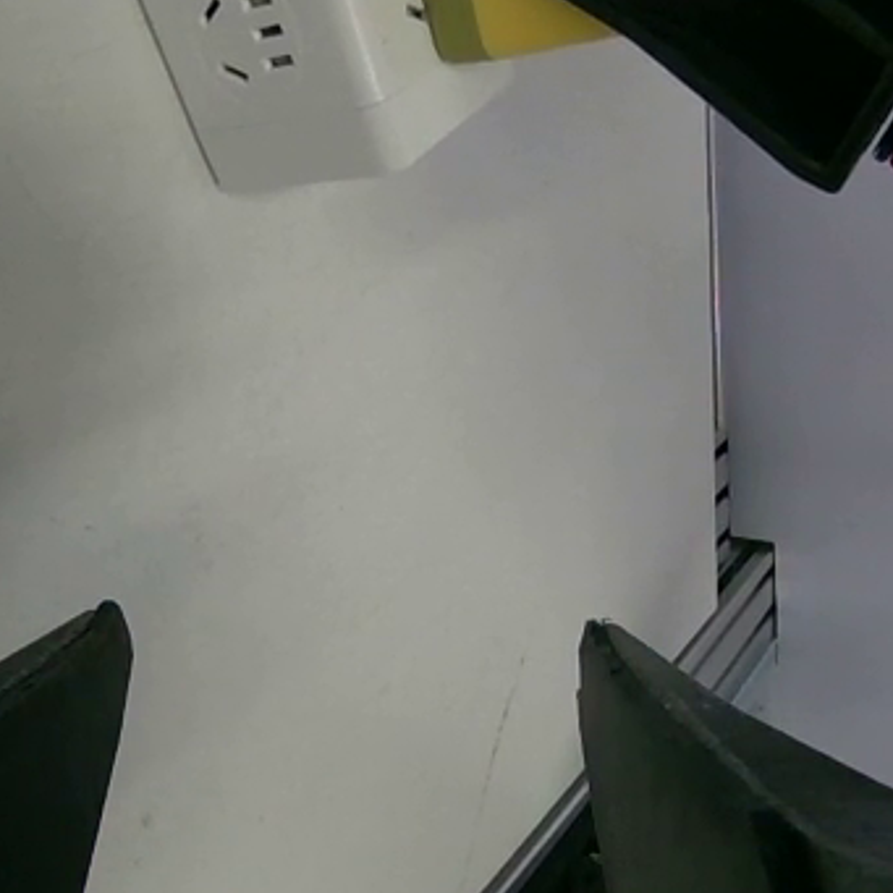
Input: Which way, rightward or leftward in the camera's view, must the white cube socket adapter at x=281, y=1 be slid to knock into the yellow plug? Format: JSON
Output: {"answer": "rightward"}
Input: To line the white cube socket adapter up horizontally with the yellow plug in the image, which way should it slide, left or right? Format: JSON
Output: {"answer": "right"}
